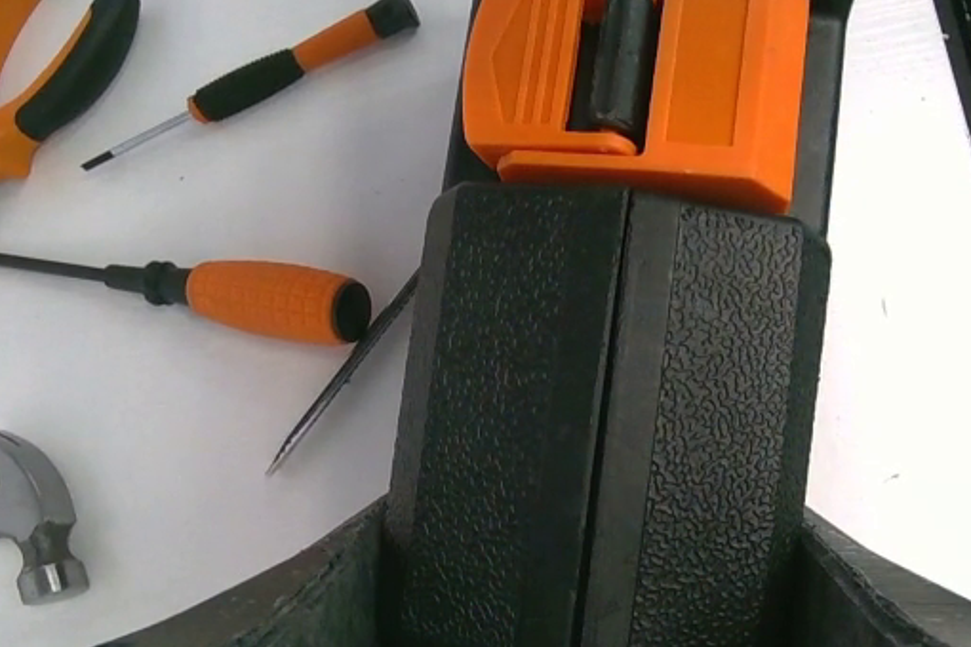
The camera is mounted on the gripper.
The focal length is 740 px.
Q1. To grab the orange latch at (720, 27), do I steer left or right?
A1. right

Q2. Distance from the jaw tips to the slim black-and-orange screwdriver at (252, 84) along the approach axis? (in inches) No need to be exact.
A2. ~8 in

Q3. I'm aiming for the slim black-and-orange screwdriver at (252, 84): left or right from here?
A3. left

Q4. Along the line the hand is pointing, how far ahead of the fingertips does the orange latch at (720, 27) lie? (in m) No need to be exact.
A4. ~0.04 m

